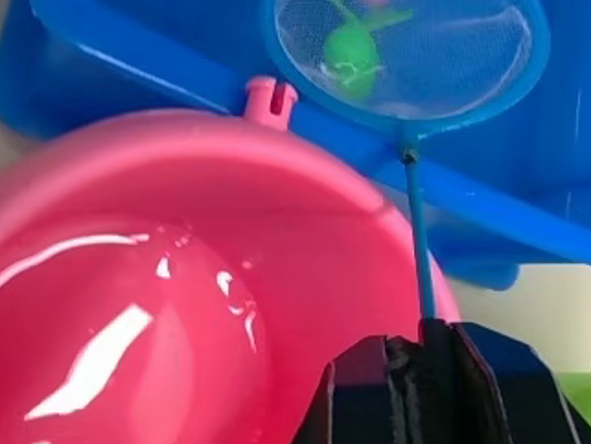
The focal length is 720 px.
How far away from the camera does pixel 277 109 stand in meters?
0.15

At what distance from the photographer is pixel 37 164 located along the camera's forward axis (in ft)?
0.38

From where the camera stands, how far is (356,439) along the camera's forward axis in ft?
0.21

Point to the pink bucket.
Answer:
(87, 404)

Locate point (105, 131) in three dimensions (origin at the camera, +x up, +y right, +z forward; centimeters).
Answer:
(1.4, -3.0, 12.2)

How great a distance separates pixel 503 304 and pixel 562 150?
61 mm

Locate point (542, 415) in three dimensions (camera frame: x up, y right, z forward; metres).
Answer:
(-0.018, 0.023, 0.064)

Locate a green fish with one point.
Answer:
(348,45)

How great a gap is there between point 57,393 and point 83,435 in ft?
0.04

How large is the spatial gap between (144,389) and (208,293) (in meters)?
0.03

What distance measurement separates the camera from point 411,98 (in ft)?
0.58

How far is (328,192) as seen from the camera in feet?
0.46

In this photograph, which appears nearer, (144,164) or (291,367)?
(144,164)

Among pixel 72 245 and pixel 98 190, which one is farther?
pixel 72 245

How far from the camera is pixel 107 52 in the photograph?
0.448ft

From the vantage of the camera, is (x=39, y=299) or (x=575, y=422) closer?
(x=575, y=422)

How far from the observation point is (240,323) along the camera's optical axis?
0.640 ft

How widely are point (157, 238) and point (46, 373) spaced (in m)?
0.04

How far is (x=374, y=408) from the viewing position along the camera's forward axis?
2.69 inches
